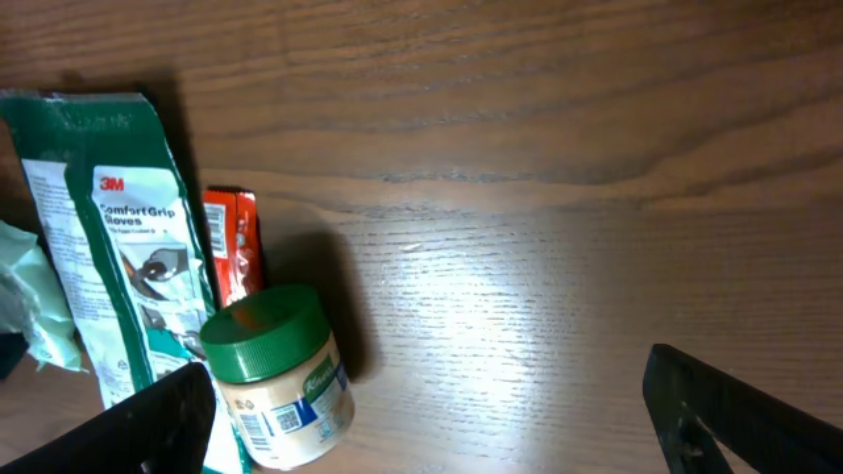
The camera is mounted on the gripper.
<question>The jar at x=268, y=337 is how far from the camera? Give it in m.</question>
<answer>about 0.211 metres</answer>
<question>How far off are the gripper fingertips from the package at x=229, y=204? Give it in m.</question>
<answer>about 0.200 metres</answer>
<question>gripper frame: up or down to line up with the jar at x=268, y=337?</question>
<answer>down</answer>
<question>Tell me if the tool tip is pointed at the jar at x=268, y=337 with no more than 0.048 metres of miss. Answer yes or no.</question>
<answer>no</answer>
